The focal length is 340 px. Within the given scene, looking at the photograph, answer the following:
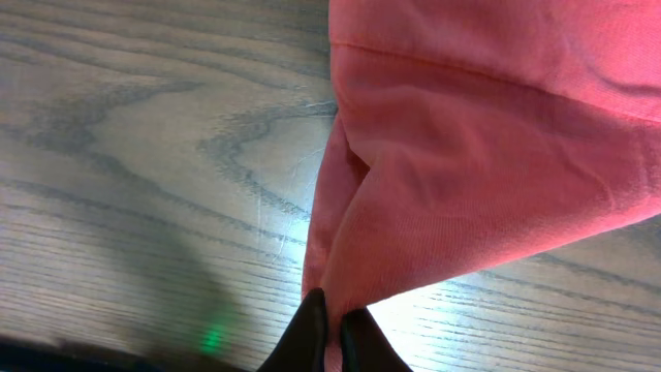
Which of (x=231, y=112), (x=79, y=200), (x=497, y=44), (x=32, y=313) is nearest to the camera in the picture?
(x=497, y=44)

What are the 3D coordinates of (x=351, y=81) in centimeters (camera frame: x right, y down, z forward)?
(0.8, -4.7, 15.0)

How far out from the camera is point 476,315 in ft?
0.613

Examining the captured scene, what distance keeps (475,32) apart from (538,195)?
75 millimetres

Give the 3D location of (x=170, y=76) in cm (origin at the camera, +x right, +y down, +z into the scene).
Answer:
(-8.0, -5.4, 16.5)

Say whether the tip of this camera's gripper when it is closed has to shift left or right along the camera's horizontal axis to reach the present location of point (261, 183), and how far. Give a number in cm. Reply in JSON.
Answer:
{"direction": "left", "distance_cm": 3.7}

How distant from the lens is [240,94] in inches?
6.42

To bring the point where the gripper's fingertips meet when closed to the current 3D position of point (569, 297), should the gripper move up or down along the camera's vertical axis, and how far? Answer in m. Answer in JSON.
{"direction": "down", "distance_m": 0.025}

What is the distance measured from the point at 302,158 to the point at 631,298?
183mm

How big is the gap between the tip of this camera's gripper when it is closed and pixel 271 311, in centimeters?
12.5

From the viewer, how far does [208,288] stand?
0.679 ft

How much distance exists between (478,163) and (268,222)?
0.111m

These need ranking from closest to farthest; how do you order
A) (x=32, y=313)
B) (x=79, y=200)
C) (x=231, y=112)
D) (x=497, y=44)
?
(x=497, y=44), (x=231, y=112), (x=79, y=200), (x=32, y=313)

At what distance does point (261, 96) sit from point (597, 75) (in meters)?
0.146

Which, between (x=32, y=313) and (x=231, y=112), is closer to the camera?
(x=231, y=112)

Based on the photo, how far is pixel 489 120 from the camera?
14.6 centimetres

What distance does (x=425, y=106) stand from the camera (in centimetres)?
14.7

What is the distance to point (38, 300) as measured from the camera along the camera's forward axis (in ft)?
0.760

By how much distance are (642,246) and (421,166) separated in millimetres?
118

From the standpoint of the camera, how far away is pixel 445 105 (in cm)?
14.6

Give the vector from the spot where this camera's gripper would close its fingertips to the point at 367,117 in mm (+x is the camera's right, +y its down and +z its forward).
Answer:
(16, -65, 56)

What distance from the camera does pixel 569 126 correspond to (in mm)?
145

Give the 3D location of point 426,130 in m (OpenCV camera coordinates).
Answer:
(0.041, -0.024, 0.147)

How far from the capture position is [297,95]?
15.9cm

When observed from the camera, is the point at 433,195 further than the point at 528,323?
No

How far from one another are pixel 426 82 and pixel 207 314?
0.189 m
